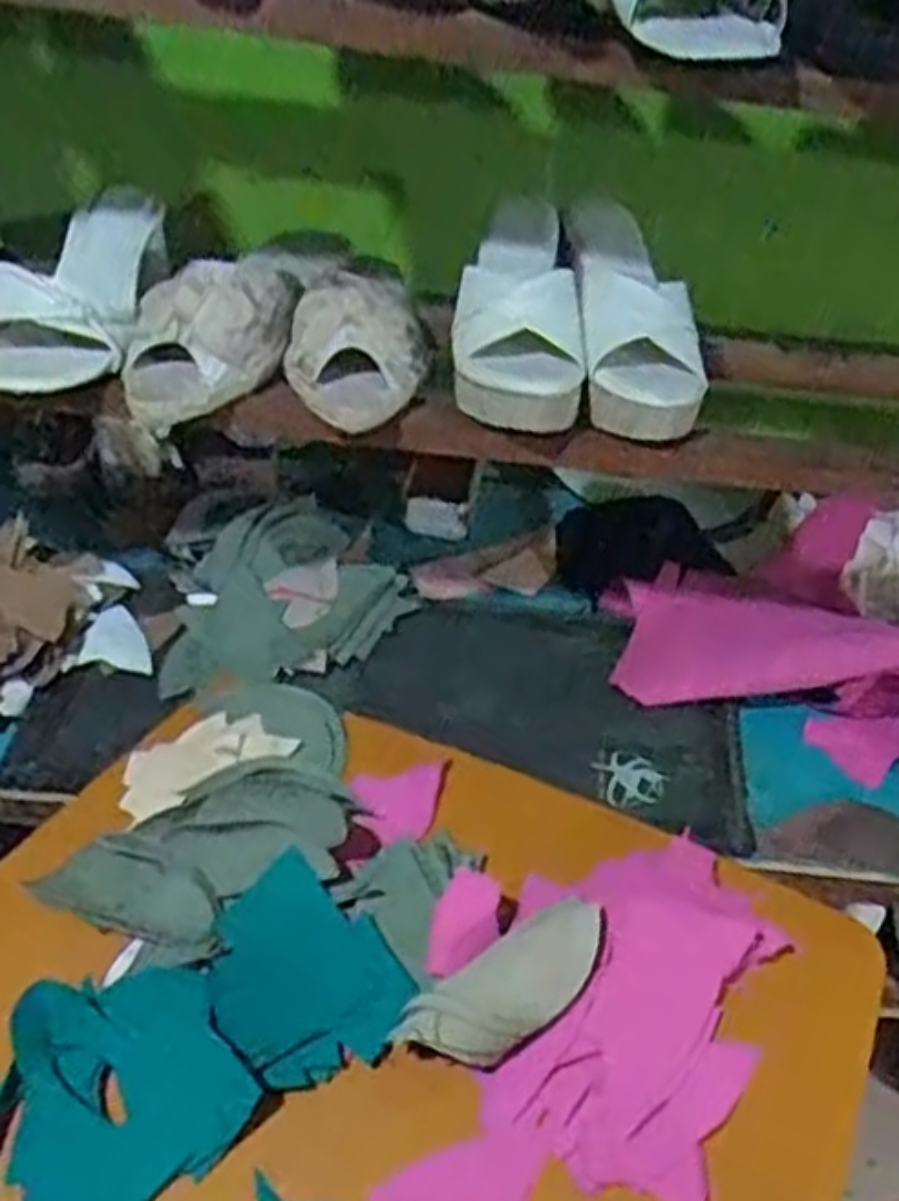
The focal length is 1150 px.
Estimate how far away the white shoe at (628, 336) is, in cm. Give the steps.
Opposite edges: (623, 206), (653, 443)
True size across the line of sight ≈ 16.4 cm
Apparent size = √((653 − 623)² + (443 − 206)²) = 239 px
Depth = focal length × true size / apparent size = 1150 × 16.4 / 239 = 78.9 cm
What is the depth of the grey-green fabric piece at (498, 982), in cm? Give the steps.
Opposite edges: (402, 1045), (596, 904)
True size across the line of sight ≈ 12.1 cm
Apparent size = √((596 − 402)² + (1045 − 904)²) = 240 px
Depth = focal length × true size / apparent size = 1150 × 12.1 / 240 = 58.0 cm
